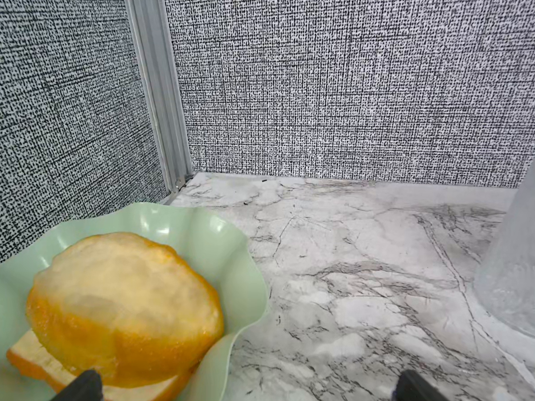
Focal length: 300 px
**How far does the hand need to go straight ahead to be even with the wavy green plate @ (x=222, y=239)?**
16.6 centimeters

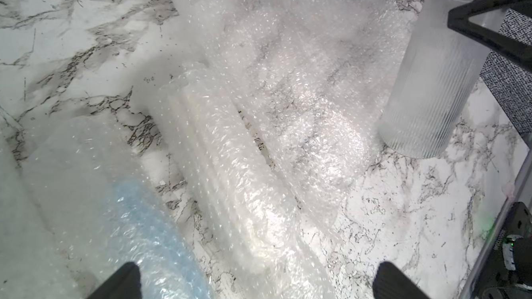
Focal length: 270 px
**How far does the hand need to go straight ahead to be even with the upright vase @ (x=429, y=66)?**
18.6 centimeters

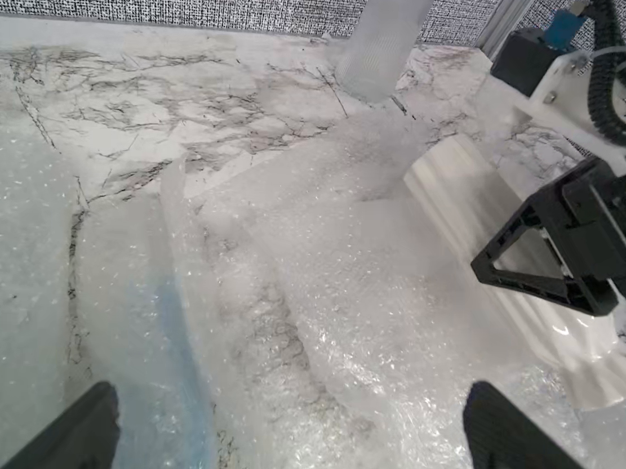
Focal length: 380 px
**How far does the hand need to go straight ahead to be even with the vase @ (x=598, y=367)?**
9.0 centimeters

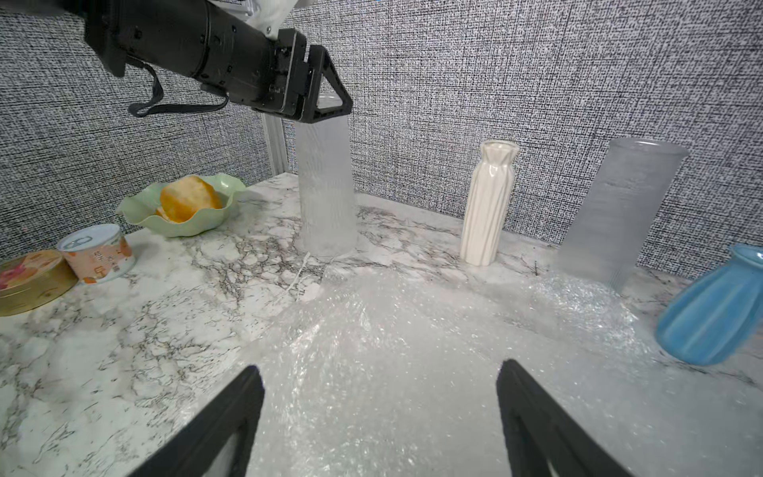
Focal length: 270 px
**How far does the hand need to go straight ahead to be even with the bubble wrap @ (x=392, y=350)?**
17.3 centimeters

